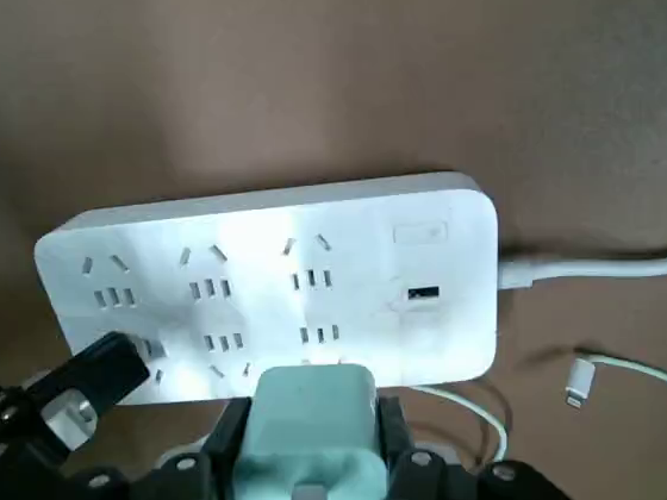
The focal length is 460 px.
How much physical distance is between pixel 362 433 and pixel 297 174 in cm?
11.0

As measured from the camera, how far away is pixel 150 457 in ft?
0.850

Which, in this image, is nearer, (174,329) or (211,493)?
(211,493)

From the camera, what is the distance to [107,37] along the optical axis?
17.7 centimetres

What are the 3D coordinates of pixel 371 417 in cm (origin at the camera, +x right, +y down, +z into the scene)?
(1.1, 4.9, 13.4)

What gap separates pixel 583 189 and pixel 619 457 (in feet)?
0.531

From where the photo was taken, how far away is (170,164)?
195 millimetres

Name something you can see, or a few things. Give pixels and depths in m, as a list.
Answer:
- power strip (282, 282): 0.183 m

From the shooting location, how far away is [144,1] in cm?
17.2

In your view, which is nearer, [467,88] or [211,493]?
[211,493]

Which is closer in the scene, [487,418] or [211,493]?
[211,493]

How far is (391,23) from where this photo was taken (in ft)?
0.564

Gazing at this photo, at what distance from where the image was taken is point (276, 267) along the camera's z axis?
181 millimetres

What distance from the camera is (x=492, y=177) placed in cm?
19.3

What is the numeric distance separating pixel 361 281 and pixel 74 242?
4.45 inches

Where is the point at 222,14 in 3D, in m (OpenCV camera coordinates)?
(-0.042, -0.088, 0.173)

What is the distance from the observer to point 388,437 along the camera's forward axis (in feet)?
0.394

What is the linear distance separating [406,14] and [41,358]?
23.5 cm
